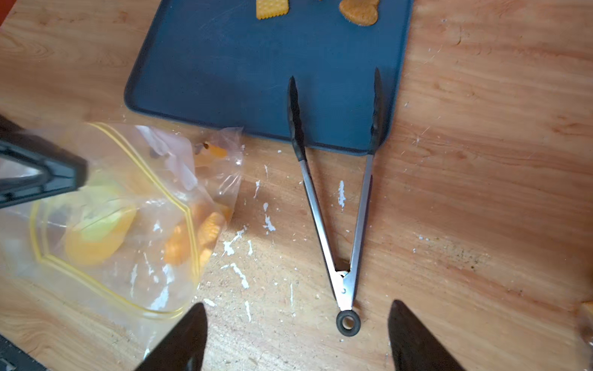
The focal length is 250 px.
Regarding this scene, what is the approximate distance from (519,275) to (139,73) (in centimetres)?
53.6

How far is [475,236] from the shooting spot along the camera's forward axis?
256mm

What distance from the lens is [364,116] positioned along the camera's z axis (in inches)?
11.83

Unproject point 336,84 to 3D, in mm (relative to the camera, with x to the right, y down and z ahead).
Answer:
(51, -121, 317)

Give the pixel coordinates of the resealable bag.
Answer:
(121, 205)

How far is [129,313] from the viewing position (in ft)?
1.02

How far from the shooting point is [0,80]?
45.5cm

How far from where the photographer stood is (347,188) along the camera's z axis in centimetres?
29.1

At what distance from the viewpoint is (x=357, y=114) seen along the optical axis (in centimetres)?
30.3

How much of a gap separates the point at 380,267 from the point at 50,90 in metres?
0.57

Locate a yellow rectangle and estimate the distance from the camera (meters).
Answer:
[272, 5], 0.351 meters

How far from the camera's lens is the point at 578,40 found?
273mm

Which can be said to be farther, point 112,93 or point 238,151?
point 112,93

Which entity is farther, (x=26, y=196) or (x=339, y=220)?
(x=339, y=220)

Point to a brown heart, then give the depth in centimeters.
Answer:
(360, 8), 31.7 centimeters

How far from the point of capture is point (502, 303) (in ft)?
0.79

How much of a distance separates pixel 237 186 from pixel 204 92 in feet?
0.46

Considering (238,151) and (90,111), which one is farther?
(90,111)

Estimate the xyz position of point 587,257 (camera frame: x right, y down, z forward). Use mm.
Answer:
(268, 62, 234)

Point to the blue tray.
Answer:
[238,68]

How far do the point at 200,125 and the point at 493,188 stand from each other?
1.162 feet
